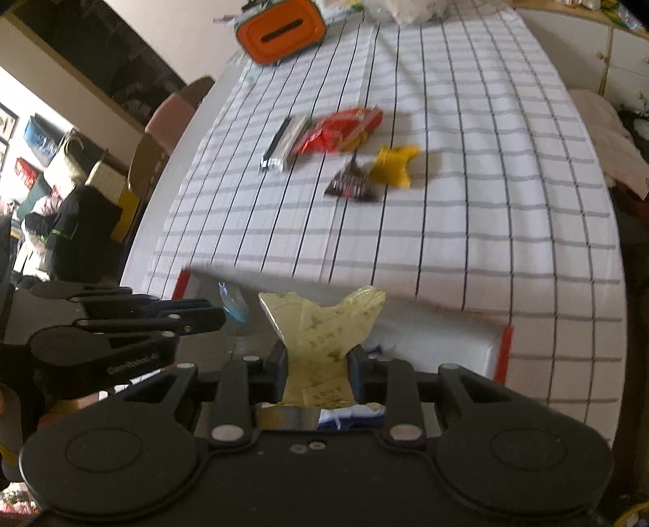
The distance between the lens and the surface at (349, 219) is 14 in.
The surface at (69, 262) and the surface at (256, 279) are 68 in apart.
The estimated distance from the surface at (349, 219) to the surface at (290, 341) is 9 in.
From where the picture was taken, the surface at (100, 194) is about 58 in away.
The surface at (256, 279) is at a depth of 10 in.
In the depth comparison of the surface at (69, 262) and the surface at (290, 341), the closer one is the surface at (290, 341).
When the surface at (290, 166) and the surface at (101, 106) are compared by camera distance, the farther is the surface at (101, 106).
